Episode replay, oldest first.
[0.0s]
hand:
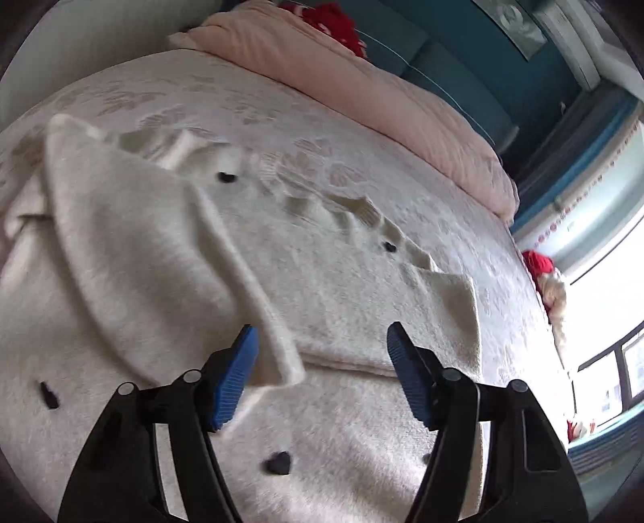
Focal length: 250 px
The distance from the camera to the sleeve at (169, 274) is 14.4 cm.
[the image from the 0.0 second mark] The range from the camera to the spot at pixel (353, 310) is 22.8 cm.
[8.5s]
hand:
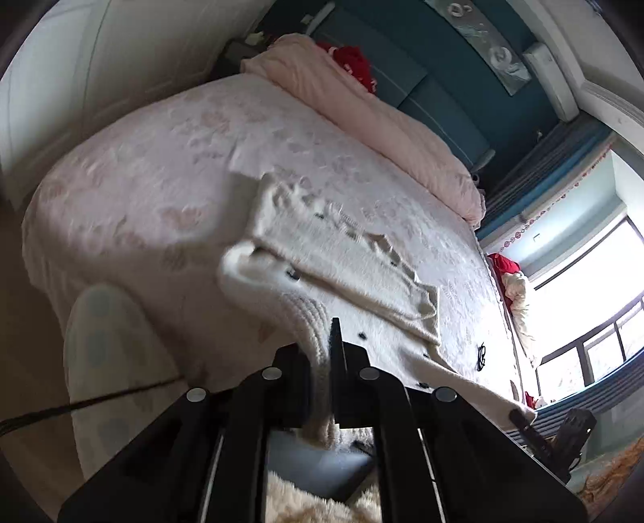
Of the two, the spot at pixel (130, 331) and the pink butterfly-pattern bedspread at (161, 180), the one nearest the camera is the spot at pixel (130, 331).
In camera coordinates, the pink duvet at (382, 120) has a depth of 100.7 cm.
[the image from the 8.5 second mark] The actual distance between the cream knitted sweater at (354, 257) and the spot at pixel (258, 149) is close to 32.6 cm.
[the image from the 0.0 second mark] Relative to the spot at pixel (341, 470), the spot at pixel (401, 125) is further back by 56.6 cm.
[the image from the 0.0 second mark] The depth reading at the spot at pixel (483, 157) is 104.1 cm.
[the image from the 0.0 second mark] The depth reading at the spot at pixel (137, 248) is 14.0 cm.
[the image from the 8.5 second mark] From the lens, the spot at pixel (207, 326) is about 25.6 cm away.
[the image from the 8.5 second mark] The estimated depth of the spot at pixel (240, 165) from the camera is 44.4 cm.
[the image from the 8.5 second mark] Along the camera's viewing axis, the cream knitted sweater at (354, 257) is 44.4 cm out.
